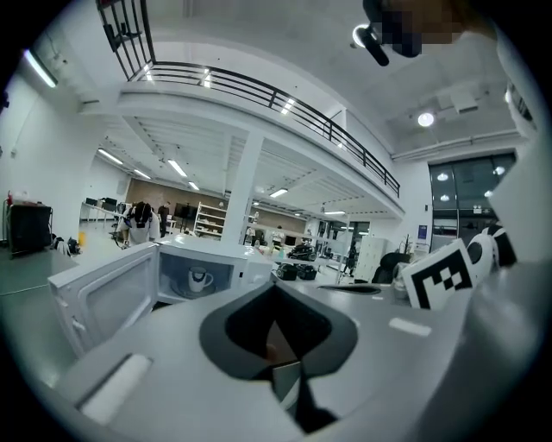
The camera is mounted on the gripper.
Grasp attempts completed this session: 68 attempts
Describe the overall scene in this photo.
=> This is a wide fisheye view of a large, bright indoor workspace with white walls and an upper level edged by a dark railing. An open white appliance with a mug inside is near the front, with the dark gripper at the bottom. Tables, shelves and assorted equipment fill the background.
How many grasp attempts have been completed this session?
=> 68 grasp attempts have been completed this session.
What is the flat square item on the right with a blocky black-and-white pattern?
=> A printed visual marker tag
Need depth of the white cup at (200, 280) from the camera. (Unit: millimetres) Number only.
=> 450
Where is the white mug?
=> The white mug is inside the open white microwave-like box.
